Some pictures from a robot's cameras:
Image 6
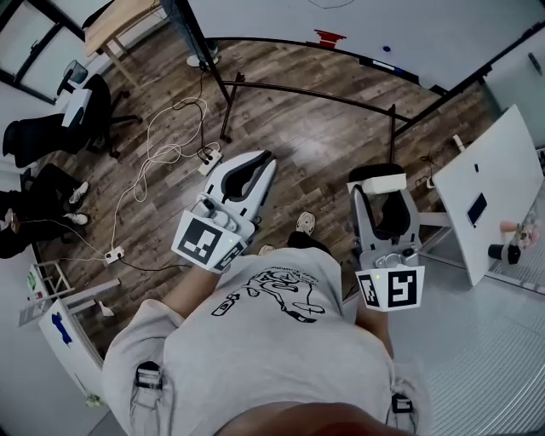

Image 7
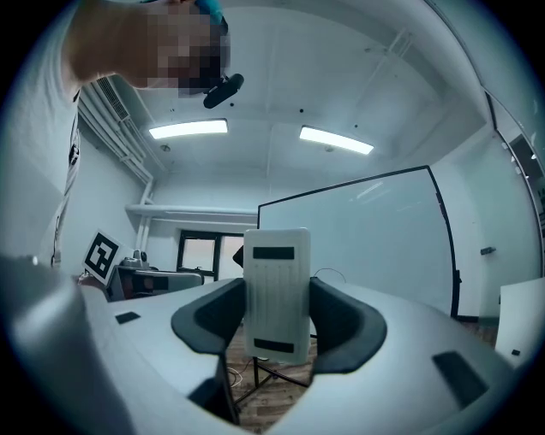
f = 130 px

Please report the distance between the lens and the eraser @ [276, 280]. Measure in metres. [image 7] 0.09 m.
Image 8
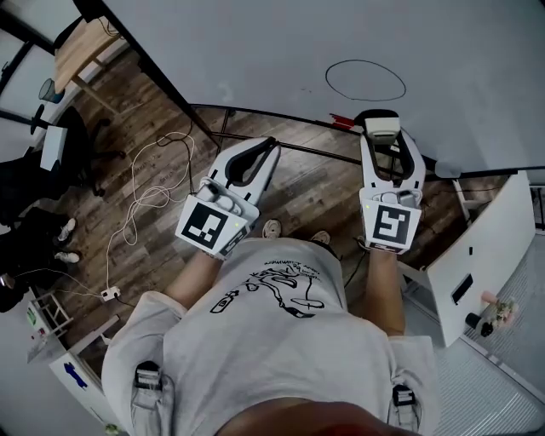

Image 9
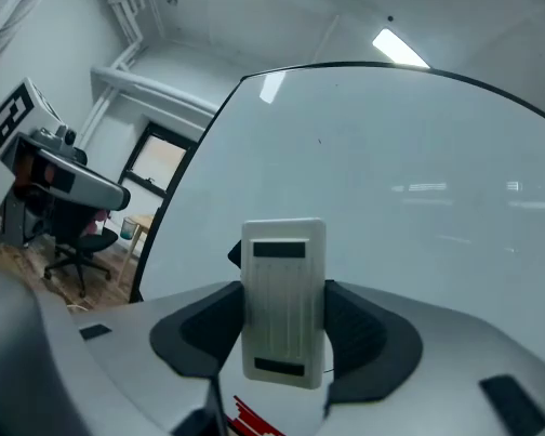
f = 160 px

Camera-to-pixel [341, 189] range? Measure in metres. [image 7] 0.70 m.
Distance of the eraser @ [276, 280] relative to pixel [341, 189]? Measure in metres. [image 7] 0.76 m.
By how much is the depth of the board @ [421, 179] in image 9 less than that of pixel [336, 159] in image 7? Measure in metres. 2.35 m.
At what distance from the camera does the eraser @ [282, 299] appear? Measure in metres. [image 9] 0.09 m.
